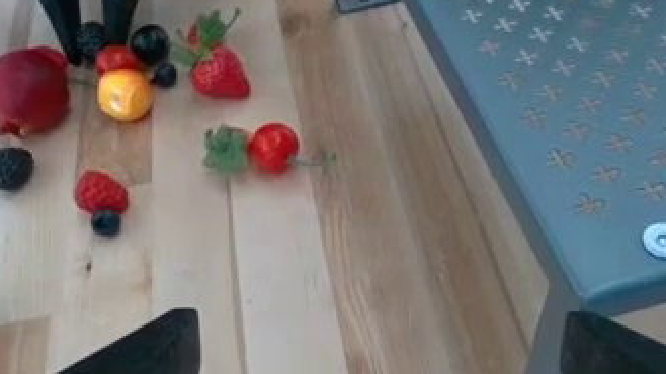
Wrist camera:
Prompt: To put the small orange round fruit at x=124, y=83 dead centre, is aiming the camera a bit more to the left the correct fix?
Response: Yes.

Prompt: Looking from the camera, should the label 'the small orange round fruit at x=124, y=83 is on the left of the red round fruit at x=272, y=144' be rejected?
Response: No.

